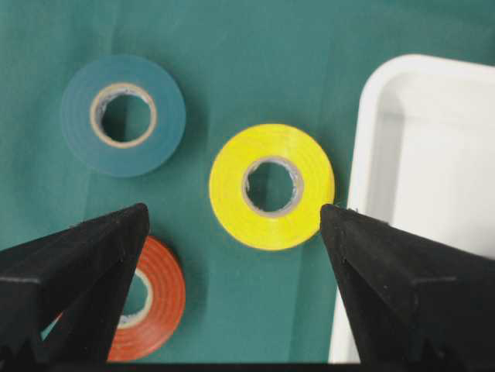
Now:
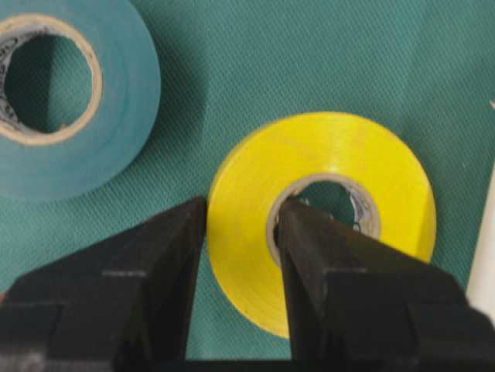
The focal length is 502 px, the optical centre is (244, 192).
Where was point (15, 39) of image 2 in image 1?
[110, 96]
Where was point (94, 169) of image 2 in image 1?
[152, 159]
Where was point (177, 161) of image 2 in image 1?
[194, 158]
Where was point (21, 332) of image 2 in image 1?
on the gripper
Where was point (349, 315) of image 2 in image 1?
on the gripper
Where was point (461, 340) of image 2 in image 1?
on the gripper
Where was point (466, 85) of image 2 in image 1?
[352, 113]
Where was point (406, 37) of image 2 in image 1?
[316, 88]
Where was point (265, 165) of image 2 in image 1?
[240, 155]
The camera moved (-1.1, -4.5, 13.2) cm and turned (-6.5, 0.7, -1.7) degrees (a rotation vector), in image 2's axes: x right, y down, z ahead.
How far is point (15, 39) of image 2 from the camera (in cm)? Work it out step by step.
In image 1: (110, 96)
Lens distortion: small
Without the rotation = (110, 96) rotated by (6.5, -0.7, 1.7) degrees = (103, 31)
Disparity in x = 103 − 15 = 88 px
Pixels from centre = 103 − 244 = -141 px
Depth = (focal length × move right − pixels from centre × move ahead) / disparity = (502 × (-1.1) − (-141) × 13.2) / 88 = (-552.2 − (-1861.2)) / 88 = 1309 / 88 = 14.9 cm
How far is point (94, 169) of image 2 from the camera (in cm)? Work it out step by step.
In image 1: (152, 159)
Lens distortion: small
Without the rotation = (152, 159) rotated by (6.5, -0.7, 1.7) degrees = (146, 98)
Disparity in y = 98 − 169 = -71 px
Pixels from centre = 98 − 192 = -94 px
Depth = (focal length × move down − pixels from centre × move ahead) / disparity = (502 × (-4.5) − (-94) × 13.2) / (-71) = (-2259 − (-1240.8)) / (-71) = -1018.2 / (-71) = 14.3 cm
